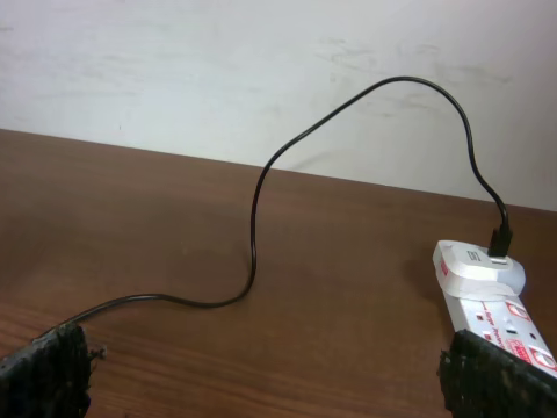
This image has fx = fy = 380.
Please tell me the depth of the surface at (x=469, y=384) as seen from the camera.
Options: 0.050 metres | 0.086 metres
0.086 metres
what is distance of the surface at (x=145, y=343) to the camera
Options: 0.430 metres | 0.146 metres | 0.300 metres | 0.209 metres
0.300 metres
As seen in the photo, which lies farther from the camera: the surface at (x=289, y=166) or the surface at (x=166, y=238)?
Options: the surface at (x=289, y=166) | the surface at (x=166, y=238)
the surface at (x=289, y=166)
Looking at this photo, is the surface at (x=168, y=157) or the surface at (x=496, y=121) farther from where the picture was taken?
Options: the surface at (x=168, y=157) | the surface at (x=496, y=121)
the surface at (x=168, y=157)
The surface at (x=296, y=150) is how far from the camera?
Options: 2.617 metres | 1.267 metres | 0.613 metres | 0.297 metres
0.613 metres
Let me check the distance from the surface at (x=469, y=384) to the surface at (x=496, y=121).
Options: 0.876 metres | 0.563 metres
0.563 metres
